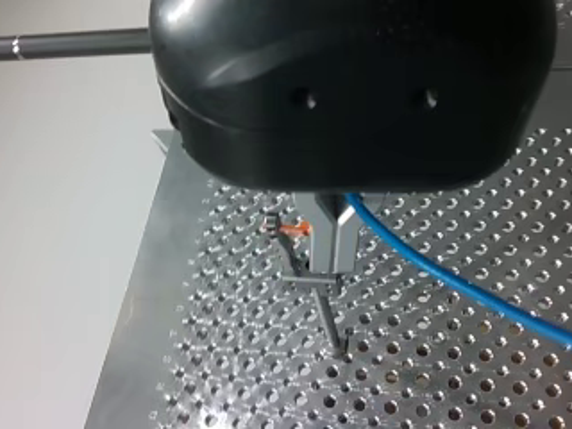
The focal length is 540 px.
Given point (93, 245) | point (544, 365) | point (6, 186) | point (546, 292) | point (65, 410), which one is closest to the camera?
point (544, 365)

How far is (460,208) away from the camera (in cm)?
41.8

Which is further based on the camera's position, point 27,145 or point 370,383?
point 27,145

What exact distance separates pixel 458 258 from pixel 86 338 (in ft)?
3.399

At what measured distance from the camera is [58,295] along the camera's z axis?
4.250 ft

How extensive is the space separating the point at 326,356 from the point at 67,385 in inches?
38.47

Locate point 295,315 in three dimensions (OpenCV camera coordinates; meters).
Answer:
(0.007, 0.074, 0.397)

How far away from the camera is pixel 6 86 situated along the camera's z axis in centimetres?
172.7

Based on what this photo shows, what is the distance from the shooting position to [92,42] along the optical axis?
664mm

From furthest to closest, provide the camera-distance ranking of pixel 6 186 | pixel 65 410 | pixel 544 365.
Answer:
pixel 6 186 > pixel 65 410 > pixel 544 365

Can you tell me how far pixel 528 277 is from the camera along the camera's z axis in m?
0.379

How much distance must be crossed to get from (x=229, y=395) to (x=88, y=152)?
128.2 centimetres

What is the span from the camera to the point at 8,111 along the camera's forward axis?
1.663 metres

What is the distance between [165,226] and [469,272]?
24.7 centimetres

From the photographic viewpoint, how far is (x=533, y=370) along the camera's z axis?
0.349 m

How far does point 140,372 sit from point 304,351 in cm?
12.2

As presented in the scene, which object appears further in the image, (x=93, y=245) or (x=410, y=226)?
(x=93, y=245)

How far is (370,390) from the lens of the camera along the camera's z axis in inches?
14.22

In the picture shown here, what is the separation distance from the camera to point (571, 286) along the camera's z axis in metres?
0.370

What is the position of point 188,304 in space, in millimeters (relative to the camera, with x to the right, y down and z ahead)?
(-75, 70, 418)

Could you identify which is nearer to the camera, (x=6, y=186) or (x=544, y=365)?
(x=544, y=365)

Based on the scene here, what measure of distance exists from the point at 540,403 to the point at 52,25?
6.161 ft

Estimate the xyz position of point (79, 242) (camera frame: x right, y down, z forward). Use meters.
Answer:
(-0.516, 0.070, 1.369)
